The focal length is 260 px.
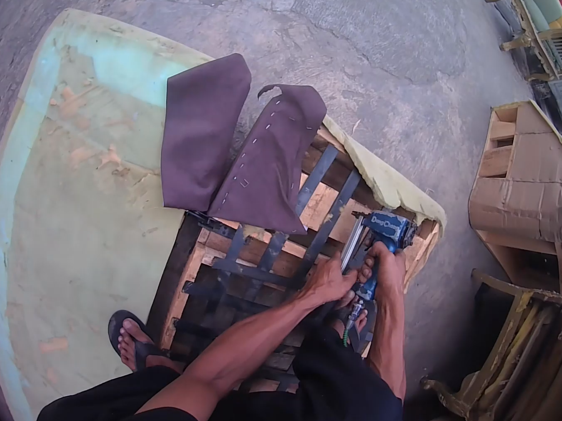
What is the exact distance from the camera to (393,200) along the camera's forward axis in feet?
1.735

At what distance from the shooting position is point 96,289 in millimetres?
419

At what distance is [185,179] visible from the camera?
0.433 metres

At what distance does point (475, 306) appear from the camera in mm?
957

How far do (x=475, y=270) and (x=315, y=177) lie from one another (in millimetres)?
1021

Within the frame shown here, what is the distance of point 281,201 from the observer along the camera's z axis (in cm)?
50.4

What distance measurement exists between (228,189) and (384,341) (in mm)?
396

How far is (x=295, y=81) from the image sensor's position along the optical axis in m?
0.654

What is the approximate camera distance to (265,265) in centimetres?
53.1

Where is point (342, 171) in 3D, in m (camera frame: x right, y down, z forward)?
(0.154, -0.097, 0.618)

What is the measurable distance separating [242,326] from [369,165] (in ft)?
1.272

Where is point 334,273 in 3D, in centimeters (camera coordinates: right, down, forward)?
(10.2, 12.3, 47.8)

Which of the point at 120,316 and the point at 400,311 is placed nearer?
the point at 400,311

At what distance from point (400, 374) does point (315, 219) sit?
35.6cm

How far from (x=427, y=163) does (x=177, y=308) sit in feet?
2.914

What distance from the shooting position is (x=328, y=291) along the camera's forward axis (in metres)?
0.445

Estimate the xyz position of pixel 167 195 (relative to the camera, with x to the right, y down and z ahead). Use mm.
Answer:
(-197, -26, 413)

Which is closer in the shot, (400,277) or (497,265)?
(400,277)

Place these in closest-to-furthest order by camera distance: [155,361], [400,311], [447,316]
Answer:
[400,311] < [155,361] < [447,316]

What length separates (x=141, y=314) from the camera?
456mm

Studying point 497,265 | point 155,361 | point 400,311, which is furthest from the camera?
point 497,265

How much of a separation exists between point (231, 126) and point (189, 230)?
29.2 cm

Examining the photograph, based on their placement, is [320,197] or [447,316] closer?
[320,197]
